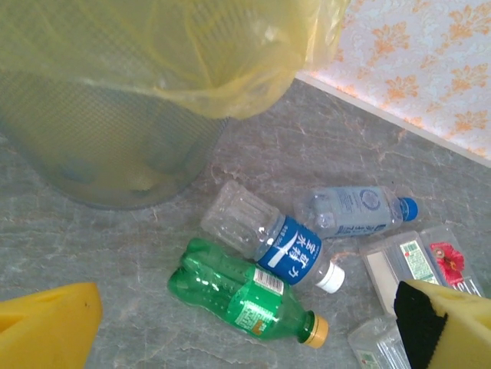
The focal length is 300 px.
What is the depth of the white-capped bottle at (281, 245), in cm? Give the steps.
Real span: about 15.9 cm
Opposite edges: (214, 202), (342, 284)
Span in pixels = sqrt((342 - 214)^2 + (284 - 202)^2) = 152 px
Depth = focal length * real span / span in pixels = 300 * 15.9 / 152 = 31.4 cm
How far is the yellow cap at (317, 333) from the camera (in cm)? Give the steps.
Real span: about 2.8 cm
Opposite edges: (312, 347), (323, 319)
Span in pixels = sqrt((323 - 312)^2 + (347 - 319)^2) = 30 px
Depth = focal length * real span / span in pixels = 300 * 2.8 / 30 = 28.0 cm
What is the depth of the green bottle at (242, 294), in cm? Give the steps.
Real span: about 15.6 cm
Opposite edges: (180, 263), (326, 336)
Span in pixels = sqrt((326 - 180)^2 + (336 - 263)^2) = 163 px
Depth = focal length * real span / span in pixels = 300 * 15.6 / 163 = 28.7 cm
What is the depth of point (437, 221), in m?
0.45
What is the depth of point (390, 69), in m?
0.49
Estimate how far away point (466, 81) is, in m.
0.47
